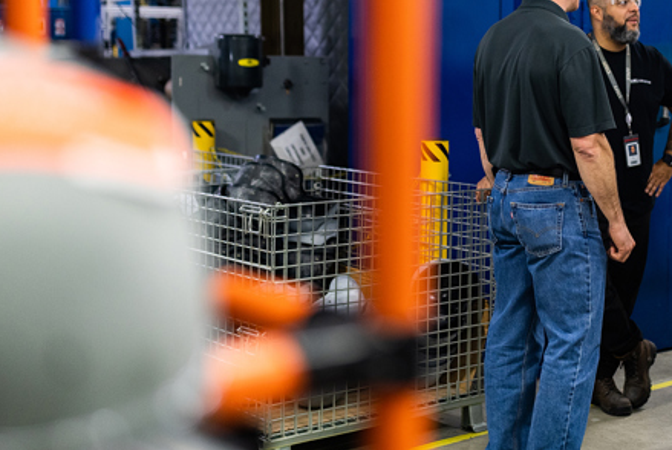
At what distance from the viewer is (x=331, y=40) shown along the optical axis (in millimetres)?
7412

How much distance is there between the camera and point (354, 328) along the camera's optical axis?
3.52 ft

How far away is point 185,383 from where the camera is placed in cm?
85

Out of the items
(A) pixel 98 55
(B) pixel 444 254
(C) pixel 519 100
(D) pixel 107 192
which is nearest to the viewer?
(D) pixel 107 192

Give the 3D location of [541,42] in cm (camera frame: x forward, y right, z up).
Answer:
(369, 74, 66)

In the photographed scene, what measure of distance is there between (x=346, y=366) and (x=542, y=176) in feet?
9.21

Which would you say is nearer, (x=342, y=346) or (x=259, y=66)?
(x=342, y=346)

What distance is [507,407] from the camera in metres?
4.05

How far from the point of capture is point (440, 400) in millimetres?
4709

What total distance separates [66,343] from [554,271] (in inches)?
123

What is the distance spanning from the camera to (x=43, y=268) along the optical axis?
2.39 feet

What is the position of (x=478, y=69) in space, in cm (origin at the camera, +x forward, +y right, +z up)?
(406, 56, 61)

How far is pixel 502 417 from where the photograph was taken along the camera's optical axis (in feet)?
13.3

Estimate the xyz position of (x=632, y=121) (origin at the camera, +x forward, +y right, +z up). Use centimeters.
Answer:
(508, 148, 51)

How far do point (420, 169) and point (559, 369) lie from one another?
2.02 meters

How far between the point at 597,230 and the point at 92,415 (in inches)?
126

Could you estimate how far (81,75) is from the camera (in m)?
0.81

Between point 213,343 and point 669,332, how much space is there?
3065 mm

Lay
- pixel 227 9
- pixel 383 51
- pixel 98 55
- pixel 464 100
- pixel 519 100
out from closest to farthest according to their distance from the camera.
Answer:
pixel 383 51 < pixel 98 55 < pixel 519 100 < pixel 464 100 < pixel 227 9

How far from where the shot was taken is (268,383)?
97 centimetres

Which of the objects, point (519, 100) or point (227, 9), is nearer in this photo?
point (519, 100)

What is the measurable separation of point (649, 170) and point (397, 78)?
448cm

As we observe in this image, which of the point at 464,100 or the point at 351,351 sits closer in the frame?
the point at 351,351
